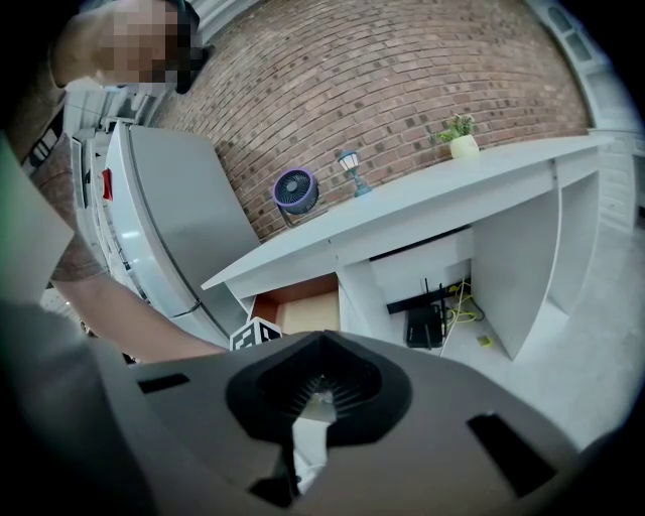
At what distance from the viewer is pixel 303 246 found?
0.196 meters

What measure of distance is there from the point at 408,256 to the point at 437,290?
317mm

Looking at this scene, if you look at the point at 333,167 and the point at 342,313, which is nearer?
the point at 342,313

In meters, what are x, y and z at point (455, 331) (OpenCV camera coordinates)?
(0.642, 0.360, 0.543)

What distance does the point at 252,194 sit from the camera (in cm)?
81.5

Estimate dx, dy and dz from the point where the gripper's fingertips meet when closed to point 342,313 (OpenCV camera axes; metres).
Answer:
(0.045, 0.051, 0.156)

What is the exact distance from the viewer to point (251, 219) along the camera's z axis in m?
0.886

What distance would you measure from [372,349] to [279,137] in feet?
2.993

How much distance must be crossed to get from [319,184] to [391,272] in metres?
0.563

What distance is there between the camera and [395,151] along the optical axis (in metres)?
0.571

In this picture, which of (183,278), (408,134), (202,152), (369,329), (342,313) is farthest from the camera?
(202,152)

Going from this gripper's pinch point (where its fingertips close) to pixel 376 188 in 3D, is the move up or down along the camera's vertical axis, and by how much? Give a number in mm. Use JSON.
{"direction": "up", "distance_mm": 331}

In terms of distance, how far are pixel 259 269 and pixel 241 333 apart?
13.9 centimetres

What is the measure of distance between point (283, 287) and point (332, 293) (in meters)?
0.145

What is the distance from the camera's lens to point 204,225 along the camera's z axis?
1.779 feet

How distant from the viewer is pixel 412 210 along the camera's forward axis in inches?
7.96

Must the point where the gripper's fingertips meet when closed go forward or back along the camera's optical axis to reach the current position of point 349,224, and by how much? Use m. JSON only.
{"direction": "forward", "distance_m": 0.074}

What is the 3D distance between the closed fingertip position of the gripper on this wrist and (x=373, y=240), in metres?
0.177

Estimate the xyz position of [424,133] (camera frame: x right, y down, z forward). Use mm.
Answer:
(472, -561, 498)

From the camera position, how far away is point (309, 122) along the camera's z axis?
59.3 cm

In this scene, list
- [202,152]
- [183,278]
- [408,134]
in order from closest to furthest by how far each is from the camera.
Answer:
1. [183,278]
2. [408,134]
3. [202,152]

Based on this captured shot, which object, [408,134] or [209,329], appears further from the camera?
[408,134]

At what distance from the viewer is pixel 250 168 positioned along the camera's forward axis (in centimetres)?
75.3

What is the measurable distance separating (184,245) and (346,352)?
635mm

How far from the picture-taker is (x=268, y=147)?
685 millimetres

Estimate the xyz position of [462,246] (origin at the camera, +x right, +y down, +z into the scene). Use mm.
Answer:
(657, -46, 557)

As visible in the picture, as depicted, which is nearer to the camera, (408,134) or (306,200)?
(306,200)
